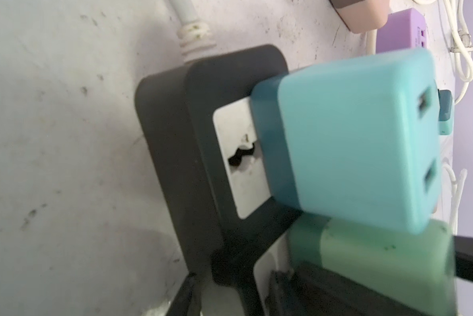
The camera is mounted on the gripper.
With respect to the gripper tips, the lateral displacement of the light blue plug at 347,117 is 2.7 cm right.
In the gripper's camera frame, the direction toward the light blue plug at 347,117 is up.
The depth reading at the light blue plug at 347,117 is 6.5 cm.
